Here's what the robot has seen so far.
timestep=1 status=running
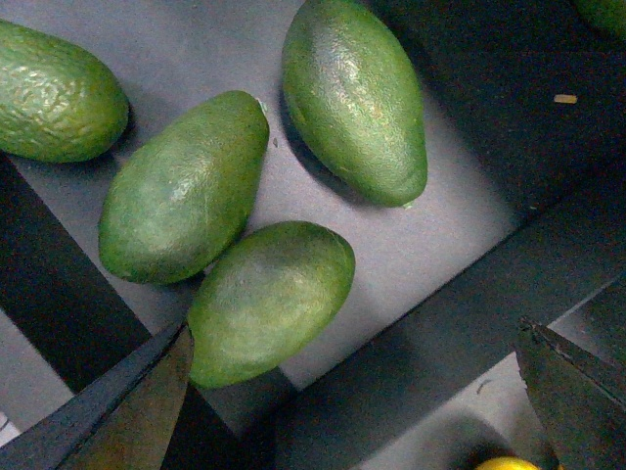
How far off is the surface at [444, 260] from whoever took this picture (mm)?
Approx. 219 millimetres.
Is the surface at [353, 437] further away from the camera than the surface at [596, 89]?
No.
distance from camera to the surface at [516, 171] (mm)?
Approx. 216 millimetres.
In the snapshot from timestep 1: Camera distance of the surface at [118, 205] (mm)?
Approx. 150 millimetres.
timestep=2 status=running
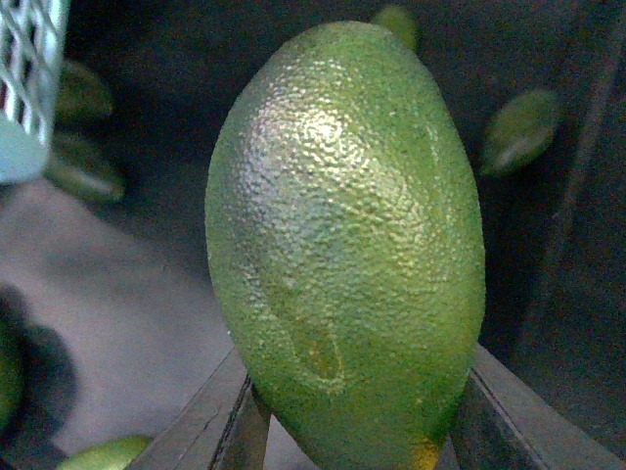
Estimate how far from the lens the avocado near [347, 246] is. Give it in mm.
Approx. 60 millimetres.
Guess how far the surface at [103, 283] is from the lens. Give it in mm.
Approx. 349 millimetres.
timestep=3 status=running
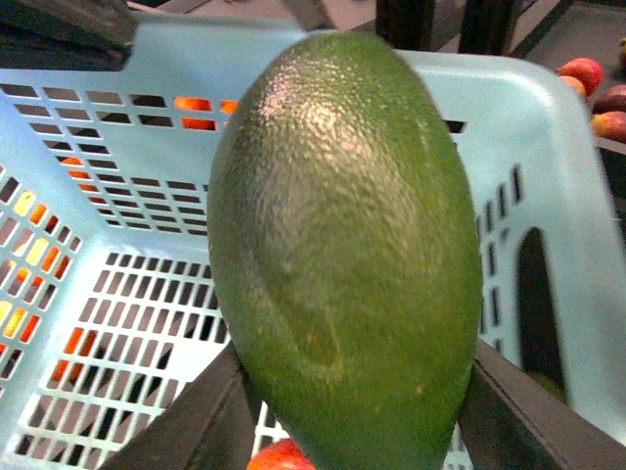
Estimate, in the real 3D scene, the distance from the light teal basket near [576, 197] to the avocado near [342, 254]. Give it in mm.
Approx. 140 millimetres.
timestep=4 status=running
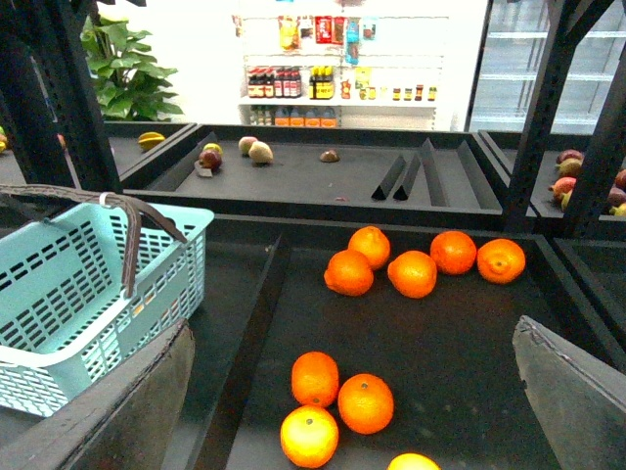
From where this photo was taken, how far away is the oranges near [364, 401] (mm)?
Approx. 528 millimetres.
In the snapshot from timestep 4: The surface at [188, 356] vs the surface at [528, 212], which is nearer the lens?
The surface at [188, 356].
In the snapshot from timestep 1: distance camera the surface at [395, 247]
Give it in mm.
Approx. 216 millimetres.
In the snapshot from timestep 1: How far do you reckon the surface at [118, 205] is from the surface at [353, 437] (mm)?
Approx. 140 millimetres.
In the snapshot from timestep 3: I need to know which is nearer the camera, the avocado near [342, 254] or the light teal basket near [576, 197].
The avocado.
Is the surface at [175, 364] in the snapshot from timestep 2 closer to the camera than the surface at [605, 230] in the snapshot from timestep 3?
No.
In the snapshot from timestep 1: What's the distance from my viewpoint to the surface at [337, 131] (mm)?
Approx. 156 millimetres.
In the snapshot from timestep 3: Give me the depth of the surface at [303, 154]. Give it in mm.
Approx. 66 millimetres.
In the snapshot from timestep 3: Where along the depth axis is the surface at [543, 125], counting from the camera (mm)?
Approx. 181 millimetres.
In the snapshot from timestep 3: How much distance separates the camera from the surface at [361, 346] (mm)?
Approx. 66 millimetres.
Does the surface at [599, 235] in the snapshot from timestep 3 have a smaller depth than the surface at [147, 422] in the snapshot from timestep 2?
Yes.
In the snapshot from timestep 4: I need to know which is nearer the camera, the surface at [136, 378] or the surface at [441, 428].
The surface at [136, 378].
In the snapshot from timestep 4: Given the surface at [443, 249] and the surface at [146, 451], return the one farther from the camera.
The surface at [443, 249].
